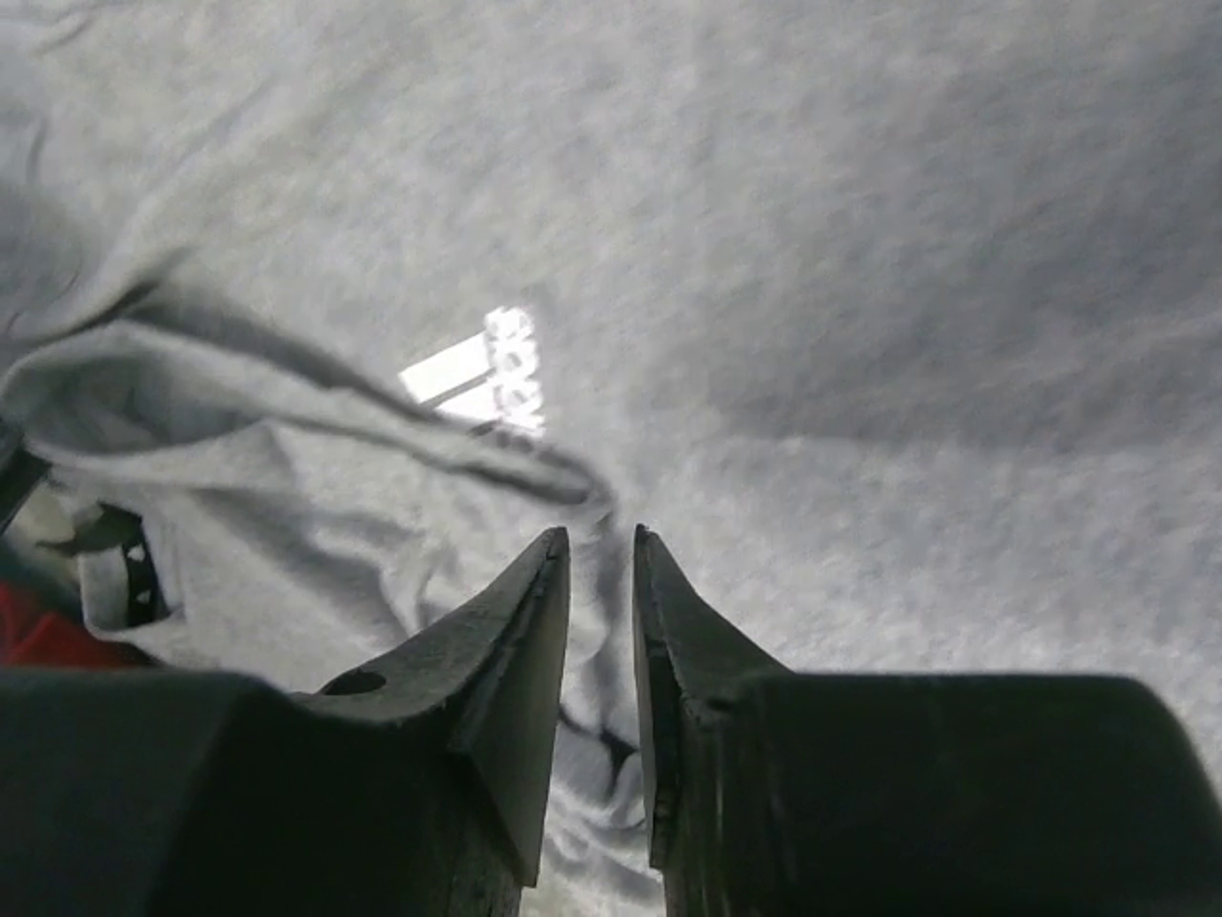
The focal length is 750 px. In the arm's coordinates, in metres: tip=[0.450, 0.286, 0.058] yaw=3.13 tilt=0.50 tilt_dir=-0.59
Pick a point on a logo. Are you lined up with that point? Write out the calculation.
Logo: pixel (478, 373)
Spot straight below the gripper: (665, 456)
Error right in the image: about -0.049 m
Error up in the image: about 0.011 m
Image right, in the arm's axes = (cos(yaw), sin(yaw)) = (cos(3.13), sin(3.13)) = (-1.000, 0.012)
Image up, in the arm's axes = (-sin(yaw), cos(yaw)) = (-0.012, -1.000)
Move = error right * image right + error up * image up = -0.049 * (-1.000, 0.012) + 0.011 * (-0.012, -1.000) = (0.049, -0.012) m
Goal = tip + move = (0.450, 0.286) + (0.049, -0.012) = (0.499, 0.274) m
Distance to move = sqrt(0.049^2 + (-0.012)^2) = 0.050 m
Lined up (within 0.02 m)? 0.050 >= 0.02, so no
